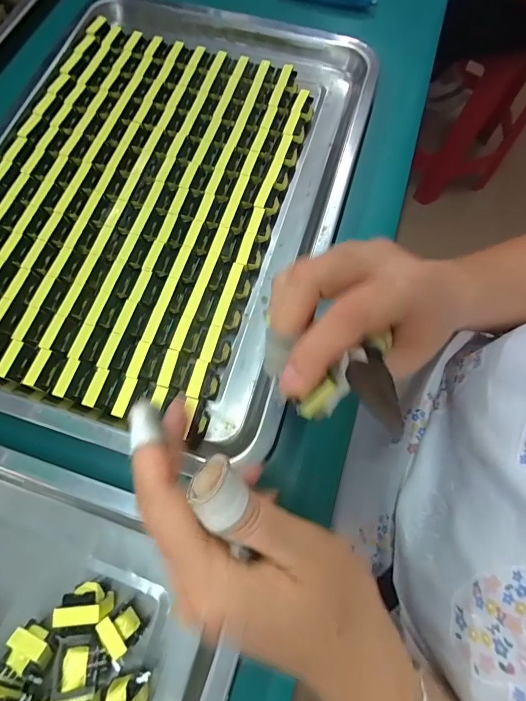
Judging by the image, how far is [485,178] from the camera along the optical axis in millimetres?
1205

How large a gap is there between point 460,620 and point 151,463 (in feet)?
0.61

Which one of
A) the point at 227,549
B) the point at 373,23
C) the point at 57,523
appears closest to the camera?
the point at 227,549

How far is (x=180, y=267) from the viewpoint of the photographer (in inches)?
10.64

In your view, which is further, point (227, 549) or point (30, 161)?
point (30, 161)

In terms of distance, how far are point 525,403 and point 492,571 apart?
91mm

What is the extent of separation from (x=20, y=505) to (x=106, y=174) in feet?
0.77

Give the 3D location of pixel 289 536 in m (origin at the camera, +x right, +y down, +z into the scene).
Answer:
(0.010, 0.070, 0.157)

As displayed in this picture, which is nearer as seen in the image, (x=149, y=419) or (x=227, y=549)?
(x=227, y=549)

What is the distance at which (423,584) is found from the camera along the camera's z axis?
0.819 feet

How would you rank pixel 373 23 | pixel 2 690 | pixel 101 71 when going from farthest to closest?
1. pixel 373 23
2. pixel 101 71
3. pixel 2 690

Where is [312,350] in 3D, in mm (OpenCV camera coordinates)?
(20, -1, 160)

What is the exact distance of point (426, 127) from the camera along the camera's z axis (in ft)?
3.58

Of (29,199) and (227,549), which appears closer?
(227,549)

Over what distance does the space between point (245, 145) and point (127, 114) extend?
0.11 metres

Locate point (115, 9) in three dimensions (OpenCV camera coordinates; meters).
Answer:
(-0.145, -0.336, 0.356)

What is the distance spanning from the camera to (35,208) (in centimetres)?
28.8

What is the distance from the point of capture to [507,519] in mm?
220

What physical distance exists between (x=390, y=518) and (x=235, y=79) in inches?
14.94

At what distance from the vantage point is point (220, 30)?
352 millimetres

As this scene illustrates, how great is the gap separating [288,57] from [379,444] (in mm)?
359

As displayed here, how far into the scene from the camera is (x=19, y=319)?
0.872 feet

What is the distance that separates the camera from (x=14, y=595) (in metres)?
0.24
